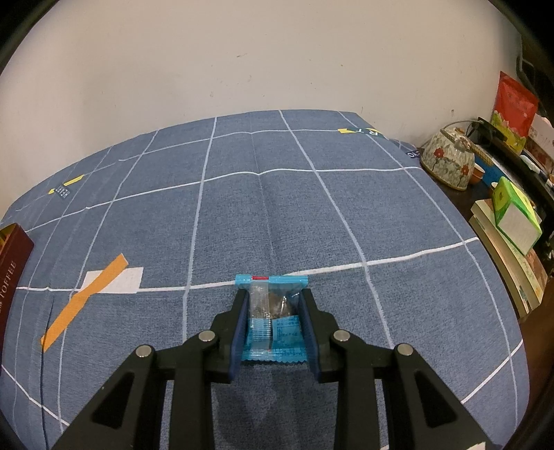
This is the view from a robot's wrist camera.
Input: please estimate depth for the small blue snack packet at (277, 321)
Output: 4.2 in.
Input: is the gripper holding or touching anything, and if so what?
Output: It looks to be holding a small clear and blue packet between its fingers.
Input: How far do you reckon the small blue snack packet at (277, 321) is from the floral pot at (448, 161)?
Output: 18.0 in.
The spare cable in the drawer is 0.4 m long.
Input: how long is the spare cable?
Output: The spare cable is 0.4 m long.
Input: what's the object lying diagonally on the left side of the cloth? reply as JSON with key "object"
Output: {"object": "flat orange strip"}
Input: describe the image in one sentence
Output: A black gripper is over a dark blue cloth with a white grid pattern, with a small clear and blue packet at its fingers and various items around the edges.
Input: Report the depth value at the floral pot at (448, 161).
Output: 11.9 in.
